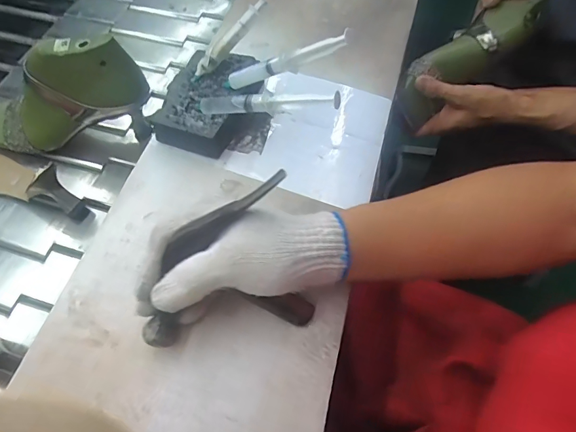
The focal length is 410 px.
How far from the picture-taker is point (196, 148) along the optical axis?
453mm

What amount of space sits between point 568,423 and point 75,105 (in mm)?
522

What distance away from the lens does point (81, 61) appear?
435 mm

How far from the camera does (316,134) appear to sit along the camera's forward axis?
46.8 cm

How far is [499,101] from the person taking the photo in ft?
1.733

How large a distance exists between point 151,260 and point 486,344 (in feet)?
1.063

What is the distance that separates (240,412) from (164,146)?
0.289 metres

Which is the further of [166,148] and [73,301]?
[166,148]

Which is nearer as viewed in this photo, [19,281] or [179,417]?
[179,417]

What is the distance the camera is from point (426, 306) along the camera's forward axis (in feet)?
1.524

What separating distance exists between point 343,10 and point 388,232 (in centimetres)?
40.0

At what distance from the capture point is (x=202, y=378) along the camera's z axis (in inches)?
12.70

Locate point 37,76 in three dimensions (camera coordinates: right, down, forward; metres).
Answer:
(-0.273, -0.152, 0.439)

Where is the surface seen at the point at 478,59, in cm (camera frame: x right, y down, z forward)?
(25.4, -20.9, 57.5)

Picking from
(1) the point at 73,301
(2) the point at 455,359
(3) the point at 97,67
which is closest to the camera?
(1) the point at 73,301

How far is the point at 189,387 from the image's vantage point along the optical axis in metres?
0.319

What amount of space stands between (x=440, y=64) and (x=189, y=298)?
0.493m

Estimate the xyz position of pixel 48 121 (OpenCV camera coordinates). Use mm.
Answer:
(-289, -114, 484)

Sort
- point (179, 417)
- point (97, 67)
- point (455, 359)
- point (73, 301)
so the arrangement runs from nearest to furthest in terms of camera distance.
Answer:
point (179, 417)
point (73, 301)
point (455, 359)
point (97, 67)

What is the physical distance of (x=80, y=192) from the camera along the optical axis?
589 millimetres

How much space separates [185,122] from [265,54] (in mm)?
192

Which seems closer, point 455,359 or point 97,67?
point 455,359

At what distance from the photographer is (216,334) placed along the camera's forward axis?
1.104ft
